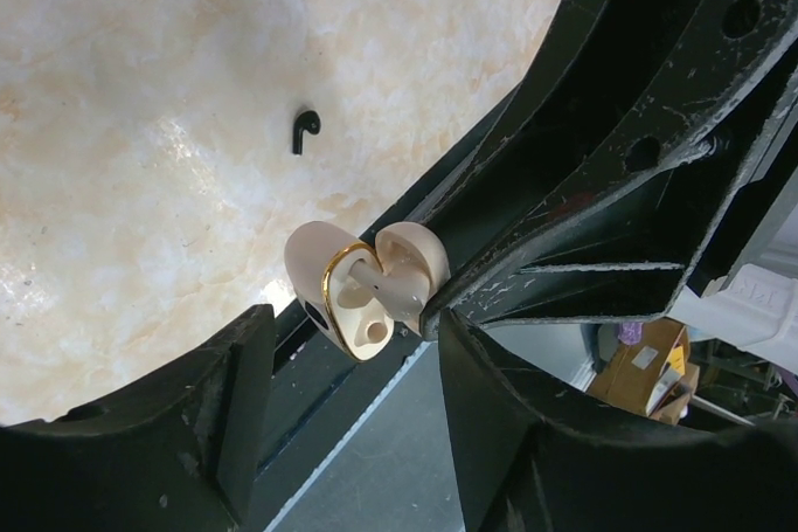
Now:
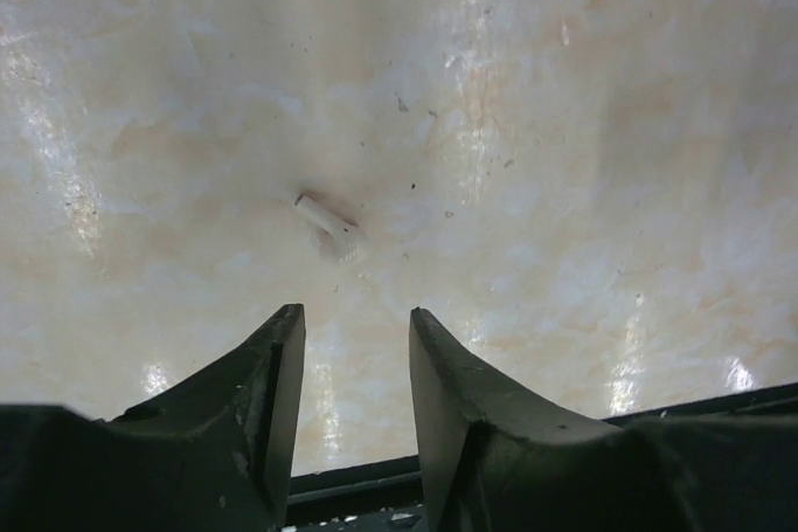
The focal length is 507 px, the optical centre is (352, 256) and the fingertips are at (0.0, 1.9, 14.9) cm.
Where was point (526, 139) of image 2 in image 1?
[43, 210]
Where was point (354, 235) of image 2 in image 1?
out of view
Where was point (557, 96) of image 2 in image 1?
[41, 175]
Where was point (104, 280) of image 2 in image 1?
out of view
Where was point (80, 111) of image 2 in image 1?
out of view
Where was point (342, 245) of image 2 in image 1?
out of view
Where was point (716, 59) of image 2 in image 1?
[131, 104]
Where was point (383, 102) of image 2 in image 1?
out of view
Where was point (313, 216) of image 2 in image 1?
out of view
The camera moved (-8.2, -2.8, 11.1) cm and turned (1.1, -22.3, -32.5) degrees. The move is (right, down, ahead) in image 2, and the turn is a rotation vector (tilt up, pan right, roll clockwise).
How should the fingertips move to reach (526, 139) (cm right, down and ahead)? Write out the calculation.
Same point in image 1: (43, 210)
Lens distortion: small
Without the rotation = (43, 210) rotated by (-1.1, 22.3, 32.5) degrees = (321, 136)
Shift in x = 321 − 526 = -205 px
Pixels from centre = 321 − 352 = -31 px
Depth = (focal length × move right − pixels from centre × move ahead) / shift = (507 × (-8.2) − (-31) × 11.1) / (-205) = (-4157.4 − (-344.1)) / (-205) = -3813.3 / (-205) = 18.6 cm
Right of the camera = (x − centre x) × depth / focal length = (526 − 352) × 18.6 / 507 = 6.4 cm
Down from the camera = (y − centre y) × depth / focal length = (139 − 256) × 18.6 / 507 = -4.3 cm
From the fingertips = (right, down, depth) − fingertips = (6.4, -4.3, 18.6) − (0.0, 1.9, 14.9) = (6.4, -6.2, 3.7) cm
Would closing now pinch that exact spot? no
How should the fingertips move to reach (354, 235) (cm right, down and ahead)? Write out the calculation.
Same point in image 1: out of view, so can't triangulate
Depth ≈ 19.1 cm
Right of the camera = (x − centre x) × depth / focal length = (354 − 352) × 19.1 / 507 = 0.1 cm
Down from the camera = (y − centre y) × depth / focal length = (235 − 256) × 19.1 / 507 = -0.8 cm
From the fingertips = (right, down, depth) − fingertips = (0.1, -0.8, 19.1) − (0.0, 1.9, 14.9) = (0.1, -2.7, 4.2) cm
Would closing now pinch that exact spot? no
